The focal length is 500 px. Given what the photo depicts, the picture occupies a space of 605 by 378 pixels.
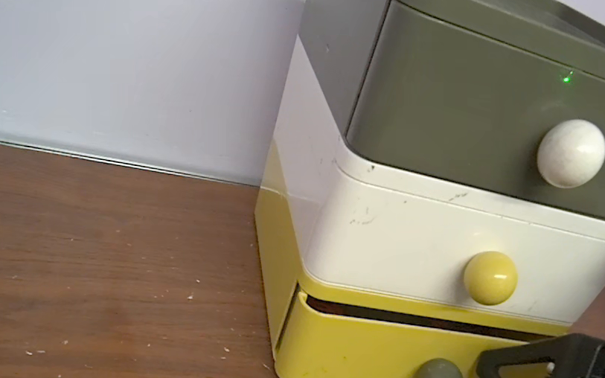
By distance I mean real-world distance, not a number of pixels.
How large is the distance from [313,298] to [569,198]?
0.15 metres

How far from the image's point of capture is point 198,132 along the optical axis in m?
0.52

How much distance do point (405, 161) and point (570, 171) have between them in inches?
3.02

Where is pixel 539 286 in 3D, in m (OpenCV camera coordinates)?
(0.150, 0.059, 0.313)

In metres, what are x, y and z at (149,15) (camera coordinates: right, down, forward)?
(-0.128, -0.127, 0.469)

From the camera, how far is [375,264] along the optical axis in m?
0.28

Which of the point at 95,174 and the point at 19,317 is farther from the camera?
the point at 95,174

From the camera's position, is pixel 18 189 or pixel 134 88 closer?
pixel 18 189

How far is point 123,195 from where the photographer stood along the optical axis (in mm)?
444

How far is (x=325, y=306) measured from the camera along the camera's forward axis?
11.98 inches

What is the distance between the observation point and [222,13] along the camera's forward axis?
1.579 feet

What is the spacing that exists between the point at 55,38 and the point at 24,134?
3.45 inches

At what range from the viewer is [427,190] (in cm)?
26.8

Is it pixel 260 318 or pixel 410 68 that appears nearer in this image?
pixel 410 68

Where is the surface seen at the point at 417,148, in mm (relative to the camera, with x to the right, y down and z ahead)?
(56, -15, 257)

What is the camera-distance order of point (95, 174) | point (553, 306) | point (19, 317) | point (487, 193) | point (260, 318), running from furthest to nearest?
point (95, 174) > point (260, 318) > point (553, 306) > point (19, 317) > point (487, 193)

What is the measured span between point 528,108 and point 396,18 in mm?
77

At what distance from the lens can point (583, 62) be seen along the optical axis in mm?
249

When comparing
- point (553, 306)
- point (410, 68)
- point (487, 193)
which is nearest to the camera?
point (410, 68)

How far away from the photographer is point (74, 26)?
459 millimetres

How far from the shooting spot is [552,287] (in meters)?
0.32

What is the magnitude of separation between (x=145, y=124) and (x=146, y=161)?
0.03 metres

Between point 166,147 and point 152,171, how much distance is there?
37 mm
